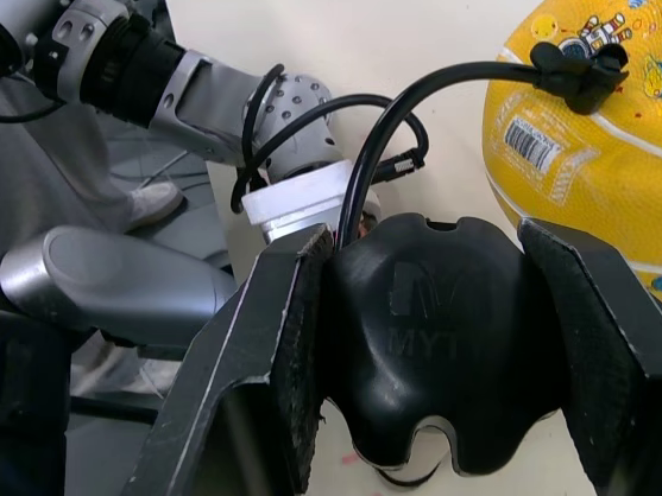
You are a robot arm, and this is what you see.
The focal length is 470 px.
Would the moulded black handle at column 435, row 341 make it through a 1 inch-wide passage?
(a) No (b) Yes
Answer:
a
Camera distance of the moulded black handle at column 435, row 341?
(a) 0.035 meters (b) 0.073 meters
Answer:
b
